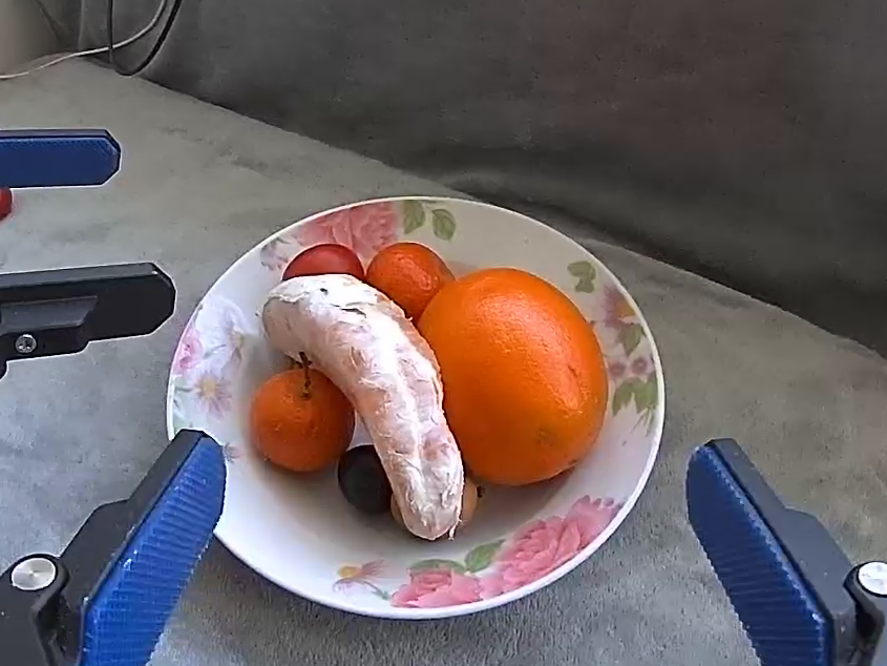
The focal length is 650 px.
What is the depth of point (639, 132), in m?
0.290
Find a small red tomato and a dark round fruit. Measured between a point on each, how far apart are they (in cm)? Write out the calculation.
Small red tomato: pixel (332, 255), depth: about 24.8 cm
Dark round fruit: pixel (361, 478), depth: about 20.7 cm
Gap in the image plane: about 7.7 cm
Depth gap = 24.8 - 20.7 = 4.1 cm
Total distance = sqrt(gap in the image plane^2 + depth gap^2) = sqrt(7.7^2 + 4.1^2) = 8.7 cm
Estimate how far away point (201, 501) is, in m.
0.101
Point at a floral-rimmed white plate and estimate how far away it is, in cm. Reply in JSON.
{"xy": [291, 525], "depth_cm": 19.7}
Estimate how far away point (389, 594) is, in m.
0.175
